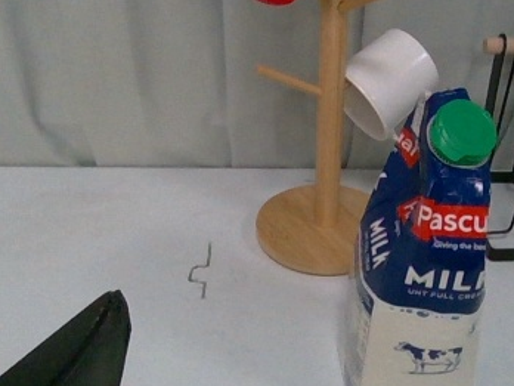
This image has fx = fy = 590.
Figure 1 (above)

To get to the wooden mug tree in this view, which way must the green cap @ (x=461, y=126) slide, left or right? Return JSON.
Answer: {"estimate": "left"}
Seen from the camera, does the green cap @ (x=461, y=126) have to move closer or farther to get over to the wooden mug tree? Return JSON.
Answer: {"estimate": "farther"}
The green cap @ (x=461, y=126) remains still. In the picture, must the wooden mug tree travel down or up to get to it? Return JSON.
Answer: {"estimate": "up"}
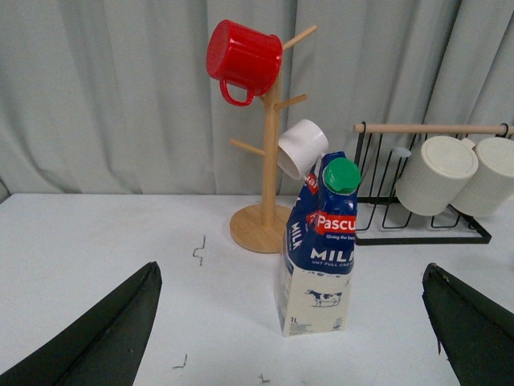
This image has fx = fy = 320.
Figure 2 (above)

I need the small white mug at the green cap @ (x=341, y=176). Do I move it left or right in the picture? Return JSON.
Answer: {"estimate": "left"}
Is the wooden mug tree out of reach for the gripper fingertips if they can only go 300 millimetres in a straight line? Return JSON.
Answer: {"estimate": true}
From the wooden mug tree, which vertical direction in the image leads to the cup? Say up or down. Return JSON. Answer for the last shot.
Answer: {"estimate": "up"}
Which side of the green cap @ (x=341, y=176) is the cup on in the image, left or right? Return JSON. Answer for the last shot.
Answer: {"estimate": "left"}
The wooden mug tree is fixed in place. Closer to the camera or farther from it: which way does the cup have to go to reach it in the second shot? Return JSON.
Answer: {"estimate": "farther"}
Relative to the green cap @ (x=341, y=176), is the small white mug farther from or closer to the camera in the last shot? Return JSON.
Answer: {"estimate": "farther"}
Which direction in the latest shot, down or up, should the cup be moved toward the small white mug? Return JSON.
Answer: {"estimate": "down"}
